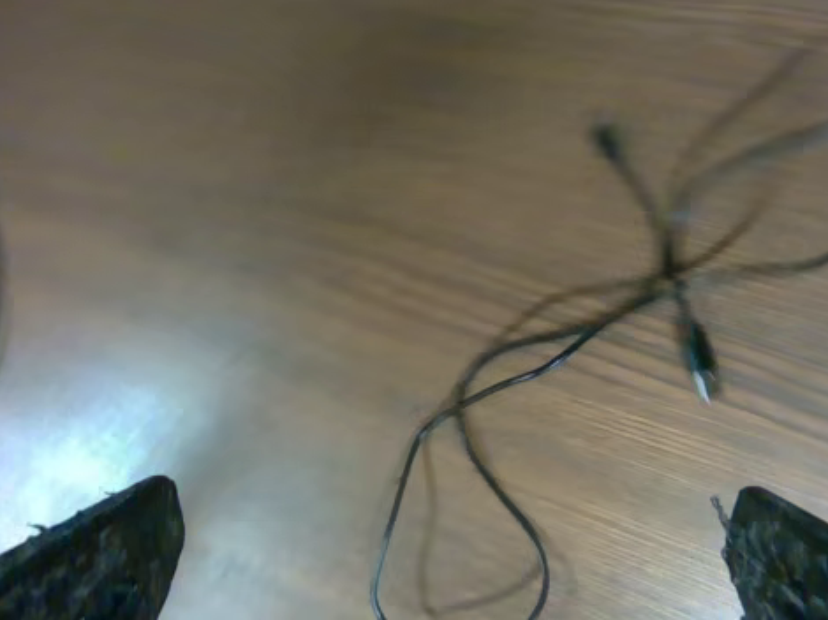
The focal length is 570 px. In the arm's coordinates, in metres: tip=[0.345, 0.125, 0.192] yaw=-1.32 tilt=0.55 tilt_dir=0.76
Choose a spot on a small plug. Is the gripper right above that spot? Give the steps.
Small plug: at (698, 353)
Spot straight below the gripper: (576, 390)
Error right in the image ≈ 0.058 m
Error up in the image ≈ 0.019 m
Image right, in the arm's axes = (cos(yaw), sin(yaw)) = (cos(-1.32), sin(-1.32)) = (0.248, -0.969)
Image up, in the arm's axes = (-sin(yaw), cos(yaw)) = (0.969, 0.248)
Move = error right · image right + error up · image up = 0.058 · (0.248, -0.969) + 0.019 · (0.969, 0.248) = (0.033, -0.051) m
New position = tip + move = (0.345, 0.125) + (0.033, -0.051) = (0.378, 0.074) m
Distance to move = √(0.033² + (-0.051)²) = 0.061 m
Lined up (within 0.02 m)? 0.061 ≥ 0.02, so no
